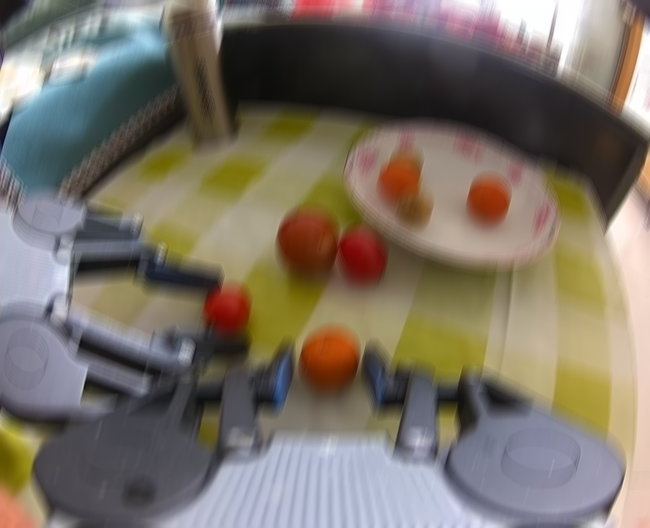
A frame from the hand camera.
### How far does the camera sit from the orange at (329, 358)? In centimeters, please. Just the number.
13.4

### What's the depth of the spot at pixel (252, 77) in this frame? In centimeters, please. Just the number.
34.7

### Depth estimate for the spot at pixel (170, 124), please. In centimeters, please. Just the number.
39.3

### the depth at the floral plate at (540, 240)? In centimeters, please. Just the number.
18.2

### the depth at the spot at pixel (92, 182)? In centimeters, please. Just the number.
28.6

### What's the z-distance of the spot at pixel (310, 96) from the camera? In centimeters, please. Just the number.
34.6

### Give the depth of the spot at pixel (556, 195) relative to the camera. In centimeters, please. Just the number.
24.9

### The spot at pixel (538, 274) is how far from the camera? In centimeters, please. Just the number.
19.8

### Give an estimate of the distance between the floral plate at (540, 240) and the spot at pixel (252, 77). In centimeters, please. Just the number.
40.3

